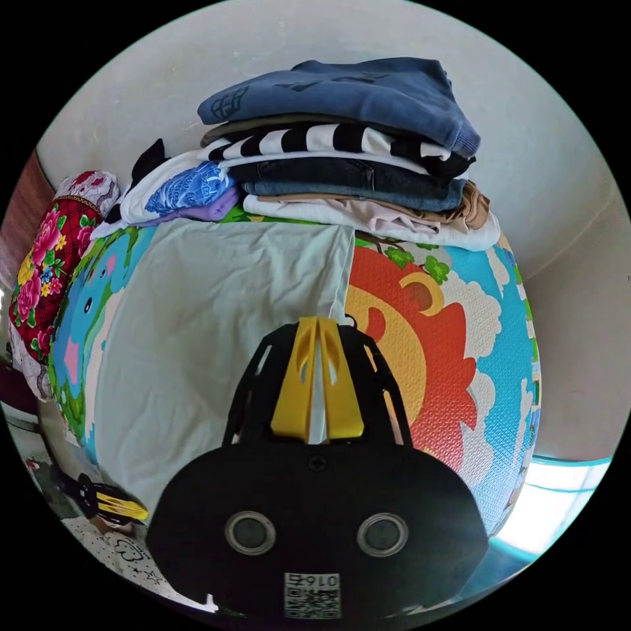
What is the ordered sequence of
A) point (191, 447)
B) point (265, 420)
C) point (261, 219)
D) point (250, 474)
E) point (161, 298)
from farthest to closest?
point (261, 219) → point (161, 298) → point (191, 447) → point (265, 420) → point (250, 474)

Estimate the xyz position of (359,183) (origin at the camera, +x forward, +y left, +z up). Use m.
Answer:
(0.263, -0.072, 0.239)

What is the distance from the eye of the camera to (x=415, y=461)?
0.043m

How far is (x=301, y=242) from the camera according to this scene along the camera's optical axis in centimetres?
34.1

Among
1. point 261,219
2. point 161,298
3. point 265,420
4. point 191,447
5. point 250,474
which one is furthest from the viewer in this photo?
point 261,219

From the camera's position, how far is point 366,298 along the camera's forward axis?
0.304m

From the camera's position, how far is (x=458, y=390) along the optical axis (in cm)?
24.0

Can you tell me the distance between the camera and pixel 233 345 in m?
0.273

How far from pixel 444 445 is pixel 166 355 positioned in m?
0.498

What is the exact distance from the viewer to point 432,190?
0.230m

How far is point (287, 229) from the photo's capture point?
1.171 feet

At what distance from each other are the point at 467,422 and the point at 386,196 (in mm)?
419

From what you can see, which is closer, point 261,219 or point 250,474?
point 250,474

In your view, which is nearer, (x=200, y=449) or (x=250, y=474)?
(x=250, y=474)

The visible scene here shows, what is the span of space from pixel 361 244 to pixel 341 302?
148 mm

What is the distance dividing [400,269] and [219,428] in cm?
41.4

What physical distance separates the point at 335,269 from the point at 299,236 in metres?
0.106

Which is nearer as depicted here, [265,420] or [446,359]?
[265,420]

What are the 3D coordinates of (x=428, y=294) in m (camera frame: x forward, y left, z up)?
(0.305, -0.205, 0.050)

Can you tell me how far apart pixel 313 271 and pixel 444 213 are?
0.288 meters

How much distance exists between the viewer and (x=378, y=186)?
259mm

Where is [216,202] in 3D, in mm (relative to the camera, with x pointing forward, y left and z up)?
(352, 245, 285)

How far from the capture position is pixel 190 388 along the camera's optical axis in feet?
0.819
